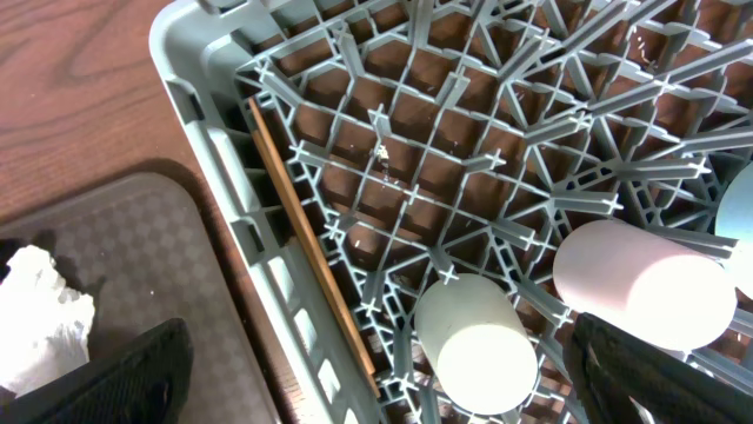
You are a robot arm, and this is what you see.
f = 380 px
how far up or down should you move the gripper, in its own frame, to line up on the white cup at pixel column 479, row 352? The gripper should go 9.5 centimeters down.
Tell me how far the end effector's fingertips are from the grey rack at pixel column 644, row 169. Approximately 27.2 centimeters.
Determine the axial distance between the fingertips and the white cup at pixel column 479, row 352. Roughly 9.4 centimeters ahead of the tips.
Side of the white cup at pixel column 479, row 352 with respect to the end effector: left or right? Right, no doubt.
